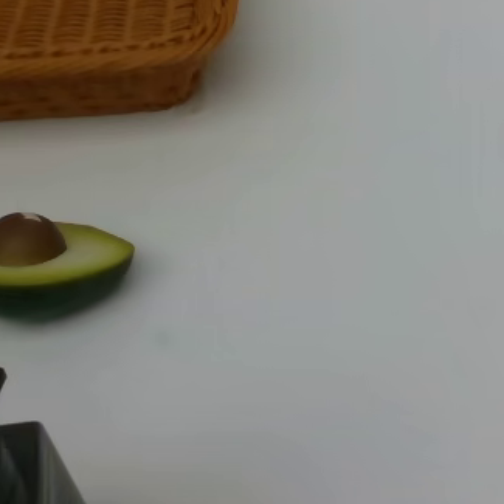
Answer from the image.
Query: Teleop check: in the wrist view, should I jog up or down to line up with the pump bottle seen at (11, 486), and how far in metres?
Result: down: 0.116 m
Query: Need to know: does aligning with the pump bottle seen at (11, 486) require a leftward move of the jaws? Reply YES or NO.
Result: YES
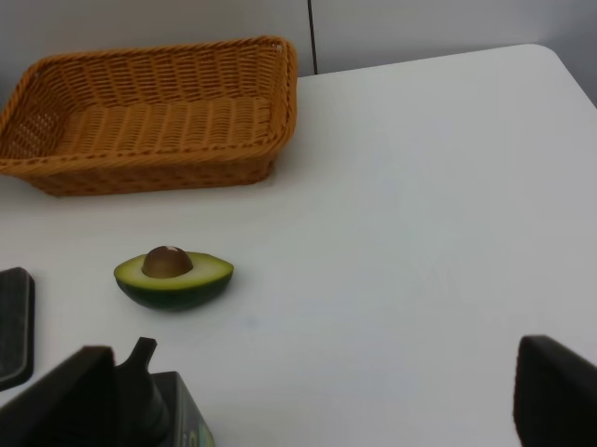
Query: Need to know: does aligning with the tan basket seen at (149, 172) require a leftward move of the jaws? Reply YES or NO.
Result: YES
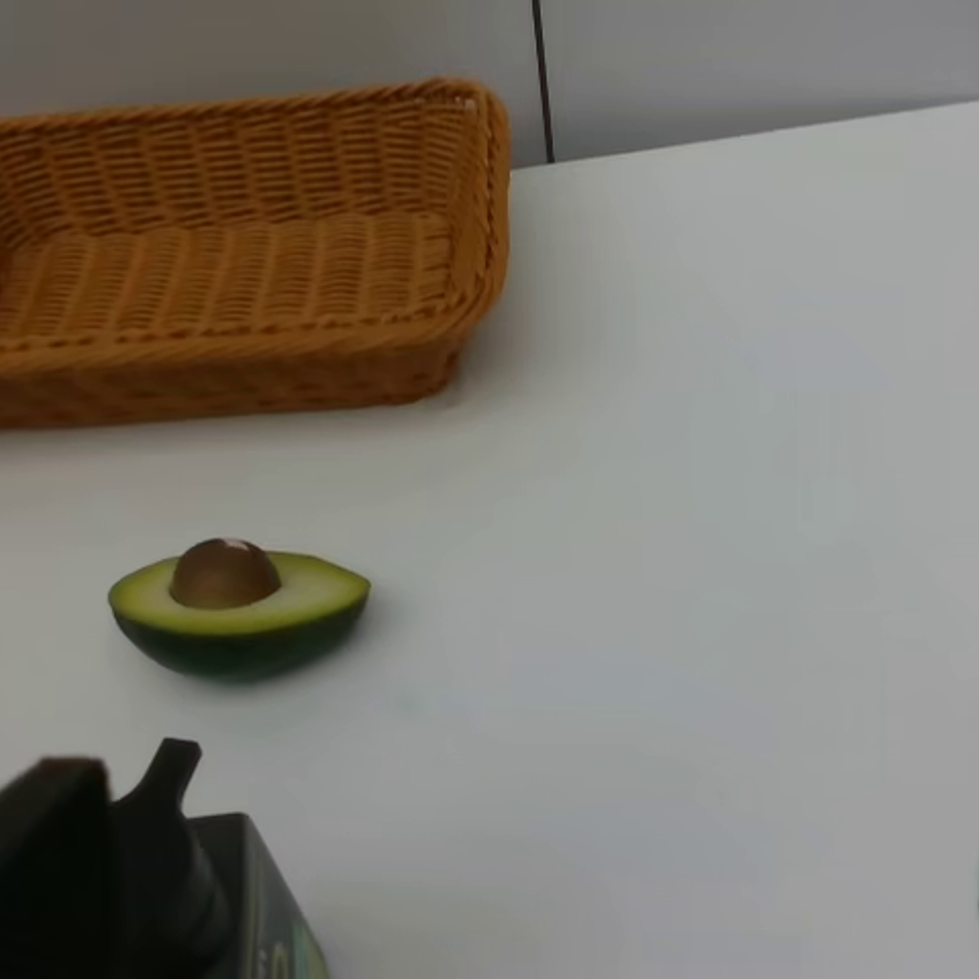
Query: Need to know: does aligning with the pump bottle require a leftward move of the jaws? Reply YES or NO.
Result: YES
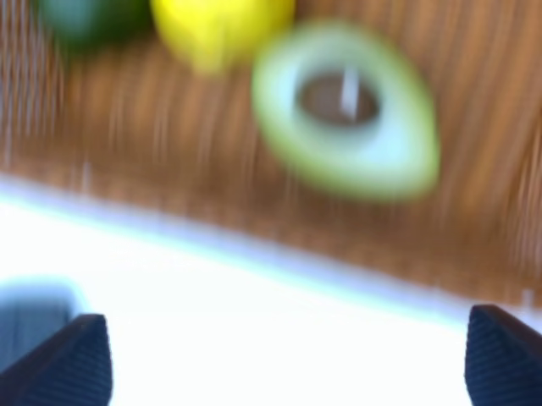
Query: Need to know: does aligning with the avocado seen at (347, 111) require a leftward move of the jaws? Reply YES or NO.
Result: NO
